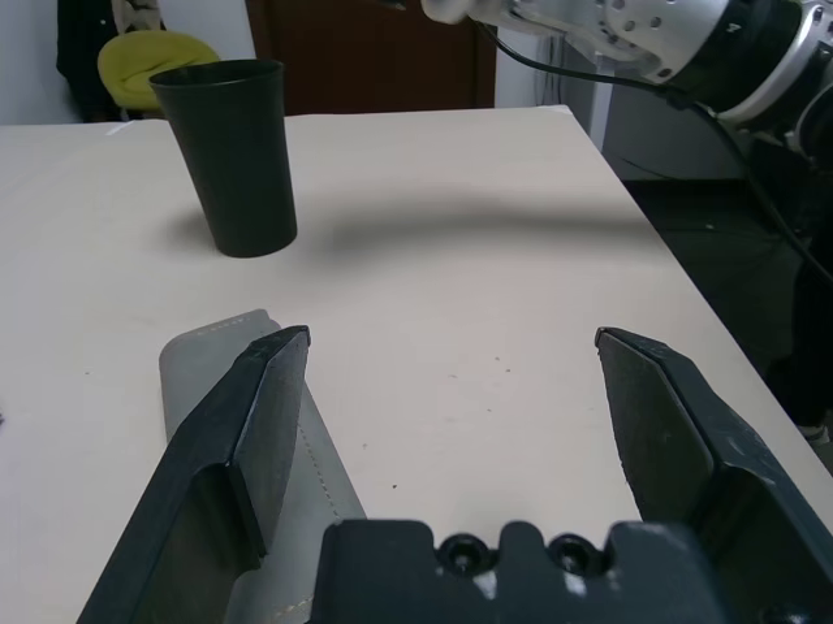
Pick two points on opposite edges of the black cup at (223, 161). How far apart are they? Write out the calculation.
Physical size ≈ 14.4 cm
Opposite edges: (215, 63), (232, 256)
Size in the image = √((232 - 215)² + (256 - 63)²) = 194 px
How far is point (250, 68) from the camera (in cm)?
37.3
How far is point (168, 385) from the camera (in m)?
0.226
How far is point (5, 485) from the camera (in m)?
0.209
